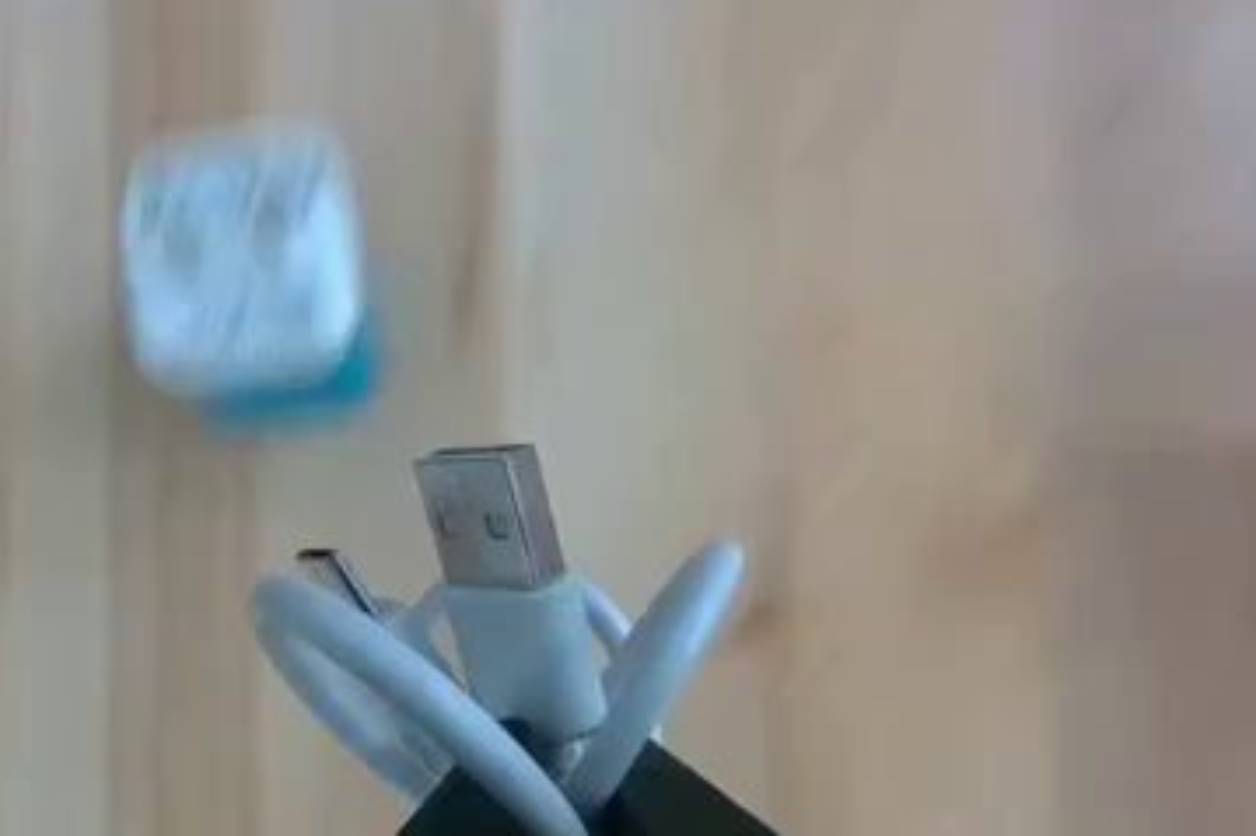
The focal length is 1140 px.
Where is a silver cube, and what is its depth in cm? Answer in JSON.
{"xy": [246, 264], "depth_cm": 16.8}
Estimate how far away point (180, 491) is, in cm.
20.4
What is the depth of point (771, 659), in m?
0.198
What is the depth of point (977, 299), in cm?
20.3
